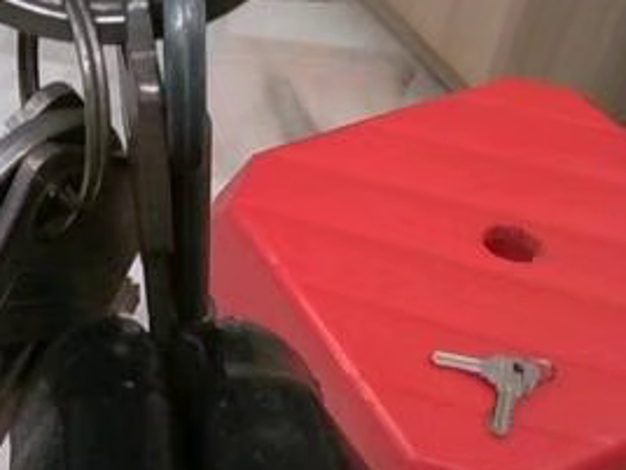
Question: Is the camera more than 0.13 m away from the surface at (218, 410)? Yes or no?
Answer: no

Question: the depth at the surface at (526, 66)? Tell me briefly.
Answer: It's 1.131 m away.

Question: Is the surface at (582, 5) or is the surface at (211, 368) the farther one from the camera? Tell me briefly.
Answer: The surface at (582, 5) is the farther one.

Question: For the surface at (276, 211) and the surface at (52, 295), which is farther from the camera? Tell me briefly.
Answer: The more distant is the surface at (276, 211).

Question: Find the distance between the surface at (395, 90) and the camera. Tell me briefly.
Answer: 1.302 m or so.

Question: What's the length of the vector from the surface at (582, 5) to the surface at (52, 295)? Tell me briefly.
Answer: 1.087 m

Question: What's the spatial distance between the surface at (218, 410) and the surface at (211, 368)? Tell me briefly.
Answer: Around 0.006 m.

